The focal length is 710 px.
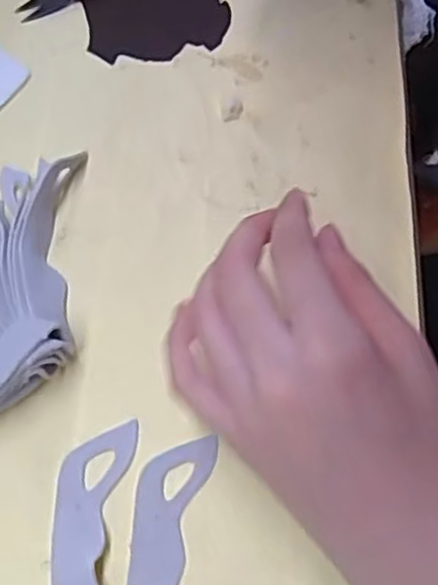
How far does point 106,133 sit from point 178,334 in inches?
5.80

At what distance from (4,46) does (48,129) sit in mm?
67

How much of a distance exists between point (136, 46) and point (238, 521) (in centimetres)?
26.0

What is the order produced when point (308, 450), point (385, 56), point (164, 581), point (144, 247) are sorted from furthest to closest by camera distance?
point (385, 56) → point (144, 247) → point (164, 581) → point (308, 450)

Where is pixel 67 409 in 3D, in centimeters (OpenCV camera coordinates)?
(-7.1, 5.2, 34.0)

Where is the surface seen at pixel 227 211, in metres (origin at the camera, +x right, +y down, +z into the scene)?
(0.004, -0.044, 0.384)

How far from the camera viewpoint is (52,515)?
328 mm

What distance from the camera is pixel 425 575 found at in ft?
0.83

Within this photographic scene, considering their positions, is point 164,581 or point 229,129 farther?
point 229,129

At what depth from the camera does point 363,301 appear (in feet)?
0.90

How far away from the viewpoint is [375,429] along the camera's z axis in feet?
0.81

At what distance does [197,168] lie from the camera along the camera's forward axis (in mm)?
390

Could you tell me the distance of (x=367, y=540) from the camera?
255mm

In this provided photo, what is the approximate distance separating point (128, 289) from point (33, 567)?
0.13 meters

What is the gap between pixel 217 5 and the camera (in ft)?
1.40

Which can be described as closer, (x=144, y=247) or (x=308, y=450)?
(x=308, y=450)

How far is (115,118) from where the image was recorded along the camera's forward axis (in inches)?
15.58

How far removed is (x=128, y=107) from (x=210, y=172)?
6.2 centimetres

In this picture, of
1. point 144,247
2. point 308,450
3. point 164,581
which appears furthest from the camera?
point 144,247

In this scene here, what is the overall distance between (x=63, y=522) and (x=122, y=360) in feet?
0.24

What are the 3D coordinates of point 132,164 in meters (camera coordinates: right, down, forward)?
(-0.048, -0.071, 0.387)

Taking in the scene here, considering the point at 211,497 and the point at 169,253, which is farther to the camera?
the point at 169,253

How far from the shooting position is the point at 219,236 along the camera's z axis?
37.9cm
